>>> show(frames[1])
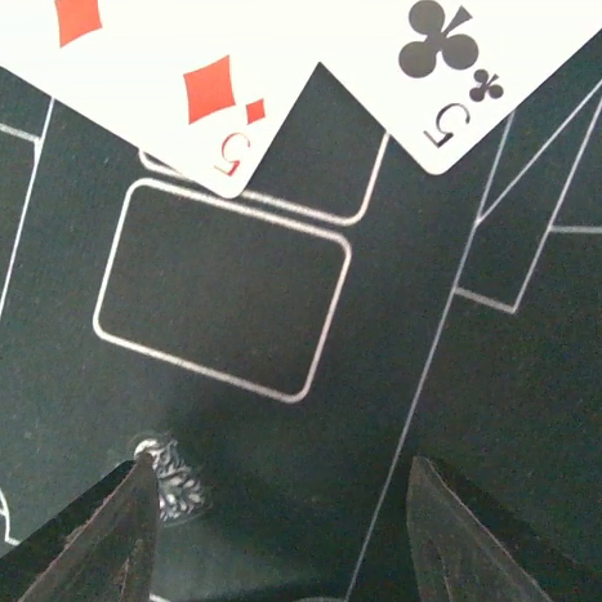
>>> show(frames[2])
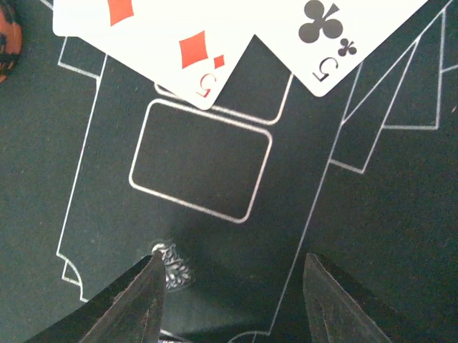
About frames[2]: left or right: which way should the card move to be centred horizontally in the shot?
left
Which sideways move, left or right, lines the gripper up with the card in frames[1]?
right
